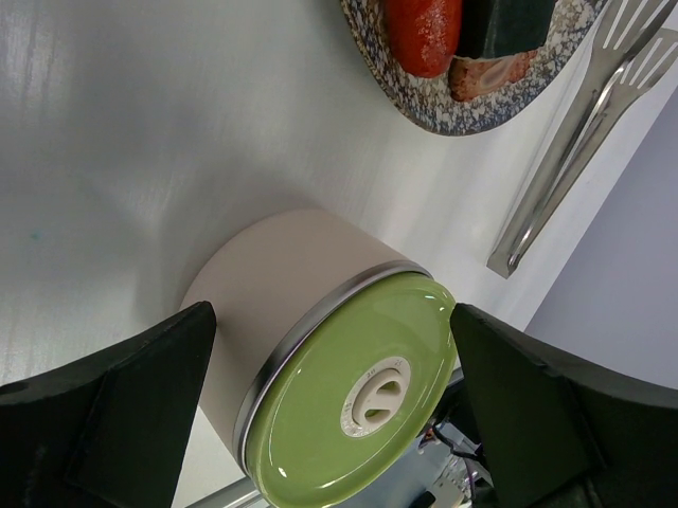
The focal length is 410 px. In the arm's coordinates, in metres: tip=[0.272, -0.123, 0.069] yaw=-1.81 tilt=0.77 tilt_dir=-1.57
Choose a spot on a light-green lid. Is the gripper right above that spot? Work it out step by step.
Light-green lid: pixel (304, 460)
Going straight down, the gripper lands at: (335, 311)
Error right in the image ≈ -0.027 m
Error up in the image ≈ -0.063 m
Image right, in the arm's axes = (cos(yaw), sin(yaw)) = (cos(-1.81), sin(-1.81)) = (-0.237, -0.972)
Image up, in the arm's axes = (-sin(yaw), cos(yaw)) = (0.972, -0.237)
Move = error right × image right + error up × image up = -0.027 × (-0.237, -0.972) + (-0.063) × (0.972, -0.237) = (-0.055, 0.041) m
New position = tip + move = (0.272, -0.123) + (-0.055, 0.041) = (0.217, -0.082) m
Distance to move = √((-0.055)² + 0.041²) = 0.069 m
Lined up (within 0.02 m)? 0.069 ≥ 0.02, so no
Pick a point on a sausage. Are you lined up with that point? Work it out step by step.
Sausage: pixel (425, 26)
Going straight down, the gripper lands at: (335, 311)
Error right in the image ≈ 0.067 m
Error up in the image ≈ 0.080 m
Image right, in the arm's axes = (cos(yaw), sin(yaw)) = (cos(-1.81), sin(-1.81)) = (-0.237, -0.972)
Image up, in the arm's axes = (-sin(yaw), cos(yaw)) = (0.972, -0.237)
Move = error right × image right + error up × image up = 0.067 × (-0.237, -0.972) + 0.080 × (0.972, -0.237) = (0.062, -0.084) m
New position = tip + move = (0.272, -0.123) + (0.062, -0.084) = (0.334, -0.207) m
Distance to move = √(0.062² + (-0.084)²) = 0.104 m
Lined up (within 0.02 m)? 0.104 ≥ 0.02, so no
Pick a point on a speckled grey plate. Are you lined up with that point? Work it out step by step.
Speckled grey plate: pixel (425, 101)
Going straight down, the gripper lands at: (335, 311)
Error right in the image ≈ 0.097 m
Error up in the image ≈ 0.042 m
Image right, in the arm's axes = (cos(yaw), sin(yaw)) = (cos(-1.81), sin(-1.81)) = (-0.237, -0.972)
Image up, in the arm's axes = (-sin(yaw), cos(yaw)) = (0.972, -0.237)
Move = error right × image right + error up × image up = 0.097 × (-0.237, -0.972) + 0.042 × (0.972, -0.237) = (0.018, -0.104) m
New position = tip + move = (0.272, -0.123) + (0.018, -0.104) = (0.290, -0.227) m
Distance to move = √(0.018² + (-0.104)²) = 0.106 m
Lined up (within 0.02 m)? 0.106 ≥ 0.02, so no
